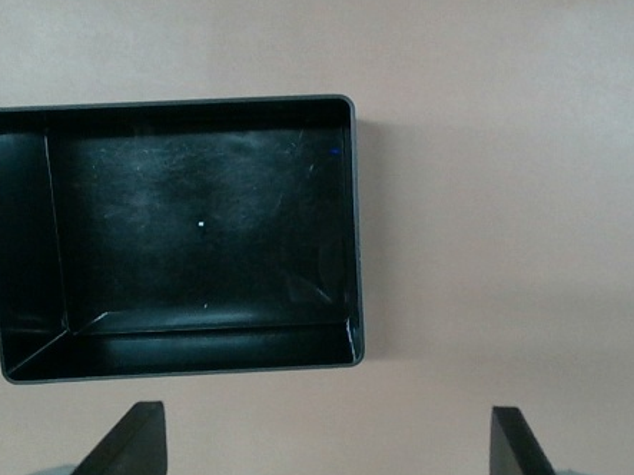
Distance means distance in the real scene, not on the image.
<question>Straight-line distance, point 166,209 to point 570,16? Tell me briefly.</question>
<answer>The distance of point 166,209 from point 570,16 is about 46.1 cm.</answer>
<question>For this image, determine the depth of point 292,438. Use a full sentence.</question>
<answer>From where the picture was taken, point 292,438 is about 61.6 cm away.</answer>
<question>How far away does point 289,149 sit from the point where this was shot? Tell me briefly.</question>
<answer>From the lens, point 289,149 is about 57.1 cm away.</answer>
